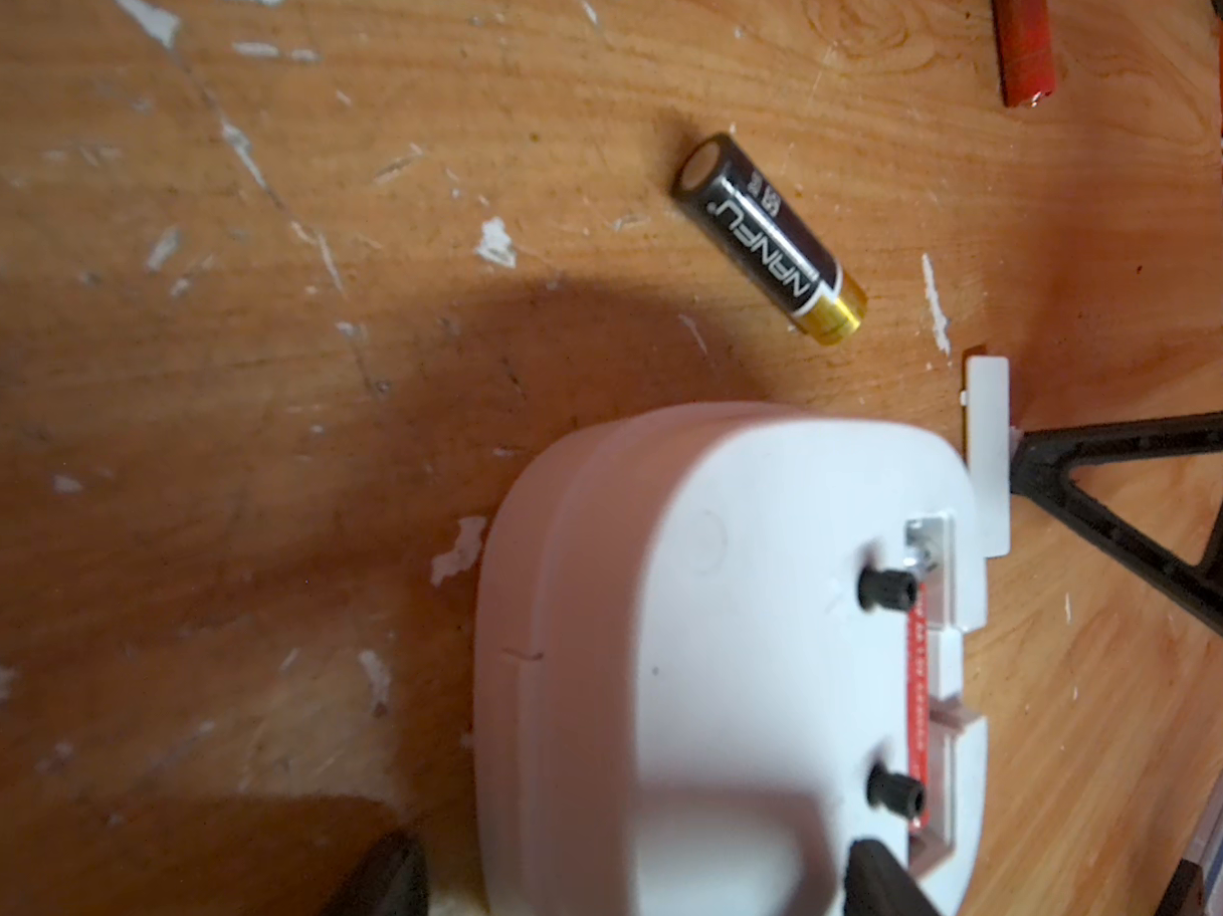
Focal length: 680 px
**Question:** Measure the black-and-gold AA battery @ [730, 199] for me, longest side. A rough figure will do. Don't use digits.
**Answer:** Five centimetres.

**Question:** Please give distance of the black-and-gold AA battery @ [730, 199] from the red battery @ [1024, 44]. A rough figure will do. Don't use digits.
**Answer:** Sixteen centimetres.

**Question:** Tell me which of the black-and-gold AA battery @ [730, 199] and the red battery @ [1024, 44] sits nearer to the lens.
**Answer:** The black-and-gold AA battery.

